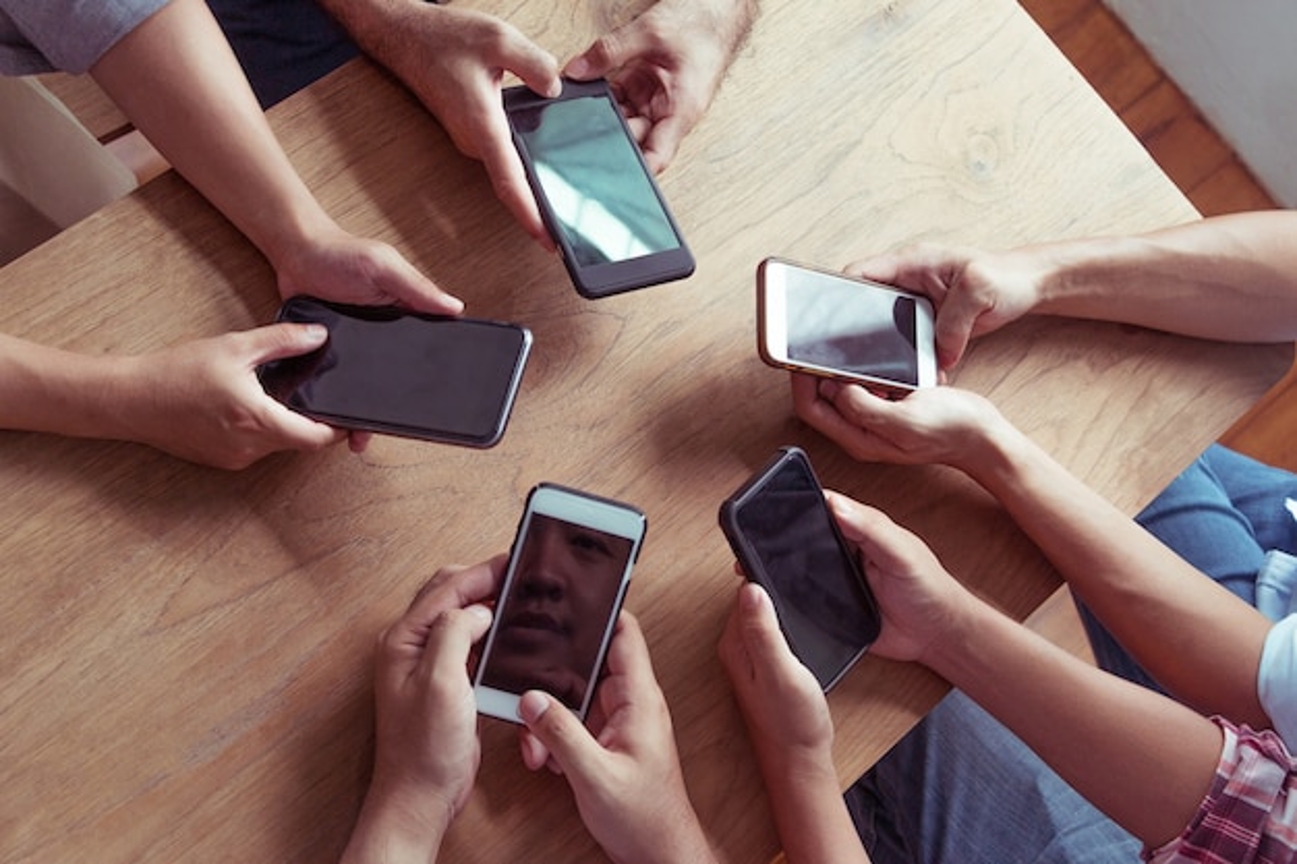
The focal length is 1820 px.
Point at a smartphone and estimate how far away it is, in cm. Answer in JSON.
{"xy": [402, 371], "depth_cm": 101.8}
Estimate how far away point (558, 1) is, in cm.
114.8
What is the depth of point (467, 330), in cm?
103.1
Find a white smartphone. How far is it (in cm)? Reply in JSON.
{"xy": [558, 599], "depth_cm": 99.9}
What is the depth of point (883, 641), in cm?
103.9
